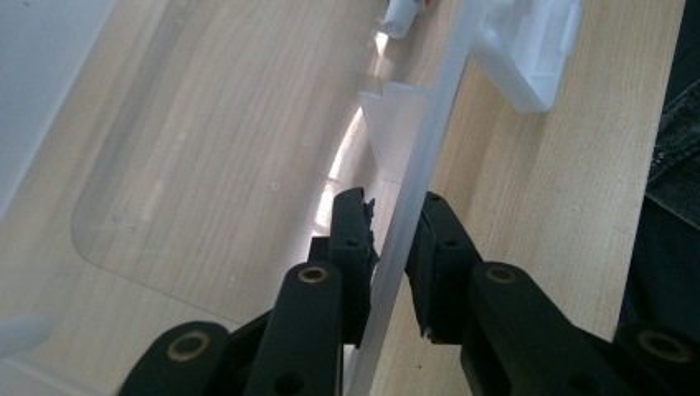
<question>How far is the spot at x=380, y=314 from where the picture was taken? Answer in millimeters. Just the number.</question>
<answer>82</answer>
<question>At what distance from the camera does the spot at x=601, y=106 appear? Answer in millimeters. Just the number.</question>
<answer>175</answer>
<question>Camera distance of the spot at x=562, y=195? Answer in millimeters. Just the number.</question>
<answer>170</answer>
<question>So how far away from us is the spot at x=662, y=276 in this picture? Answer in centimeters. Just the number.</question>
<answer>22.5</answer>
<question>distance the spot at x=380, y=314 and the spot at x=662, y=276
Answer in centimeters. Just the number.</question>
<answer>24.0</answer>
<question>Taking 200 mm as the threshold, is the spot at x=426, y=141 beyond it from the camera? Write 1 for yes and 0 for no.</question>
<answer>0</answer>
